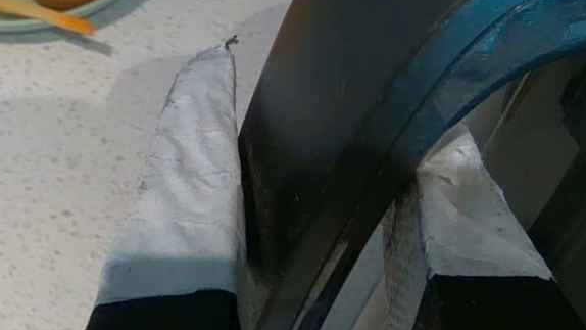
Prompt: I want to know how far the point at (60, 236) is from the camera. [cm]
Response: 35 cm

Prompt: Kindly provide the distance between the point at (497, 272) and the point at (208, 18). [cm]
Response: 36 cm

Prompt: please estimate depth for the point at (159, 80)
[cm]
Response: 40 cm

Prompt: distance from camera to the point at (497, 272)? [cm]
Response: 9 cm

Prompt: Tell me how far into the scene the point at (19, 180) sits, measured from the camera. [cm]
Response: 35 cm

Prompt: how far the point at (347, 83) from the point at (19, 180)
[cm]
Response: 30 cm

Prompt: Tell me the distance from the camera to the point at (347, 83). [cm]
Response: 10 cm

